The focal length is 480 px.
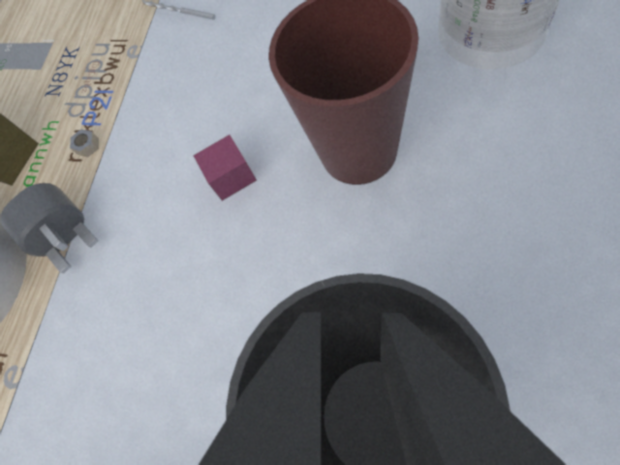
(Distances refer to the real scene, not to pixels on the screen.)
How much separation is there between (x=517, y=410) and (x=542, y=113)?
168 mm

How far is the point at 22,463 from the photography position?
0.849 feet

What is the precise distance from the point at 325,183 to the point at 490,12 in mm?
131

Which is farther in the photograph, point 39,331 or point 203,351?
point 39,331

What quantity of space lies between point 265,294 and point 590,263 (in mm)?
171

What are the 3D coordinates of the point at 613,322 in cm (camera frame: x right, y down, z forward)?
(14.8, 4.4, 23.3)

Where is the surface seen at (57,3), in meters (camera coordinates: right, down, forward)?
(-0.210, -0.191, 0.399)

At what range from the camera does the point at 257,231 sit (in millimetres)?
287

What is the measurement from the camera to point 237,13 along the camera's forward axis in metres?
0.359

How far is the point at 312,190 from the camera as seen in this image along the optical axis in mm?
290

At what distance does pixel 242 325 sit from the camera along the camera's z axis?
0.873ft

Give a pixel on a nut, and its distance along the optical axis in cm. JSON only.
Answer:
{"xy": [80, 139], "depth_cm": 33.2}

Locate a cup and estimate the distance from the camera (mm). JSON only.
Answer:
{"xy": [356, 358], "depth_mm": 233}

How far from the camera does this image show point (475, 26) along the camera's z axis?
10.81 inches

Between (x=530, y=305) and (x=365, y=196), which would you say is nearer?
(x=530, y=305)

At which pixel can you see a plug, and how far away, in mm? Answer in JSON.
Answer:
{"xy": [46, 222], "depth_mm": 281}

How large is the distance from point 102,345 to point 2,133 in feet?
0.523

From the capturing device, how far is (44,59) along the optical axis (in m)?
0.376

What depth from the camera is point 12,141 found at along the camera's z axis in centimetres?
32.4

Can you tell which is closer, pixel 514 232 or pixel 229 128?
pixel 514 232

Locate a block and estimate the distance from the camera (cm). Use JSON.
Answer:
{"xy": [225, 168], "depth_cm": 27.9}
